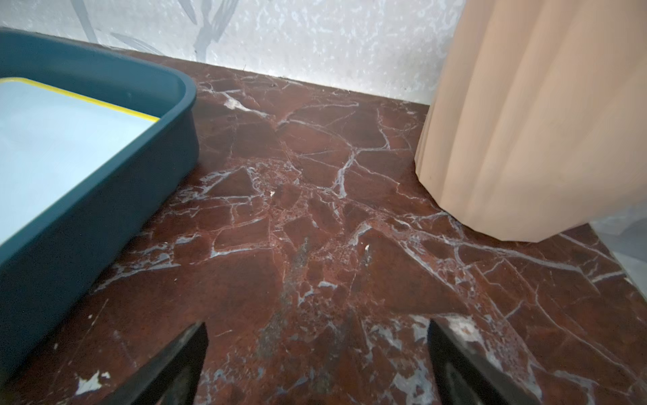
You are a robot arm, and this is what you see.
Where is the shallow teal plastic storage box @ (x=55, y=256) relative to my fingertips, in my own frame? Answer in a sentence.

13.6 centimeters left, 1.3 centimeters up and 3.0 centimeters forward to get there.

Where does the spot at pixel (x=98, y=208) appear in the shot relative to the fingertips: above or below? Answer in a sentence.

In the shot, the spot at pixel (x=98, y=208) is above the fingertips.

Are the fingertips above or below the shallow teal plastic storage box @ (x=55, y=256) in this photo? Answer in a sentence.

The fingertips appear below the shallow teal plastic storage box @ (x=55, y=256) in the photo.

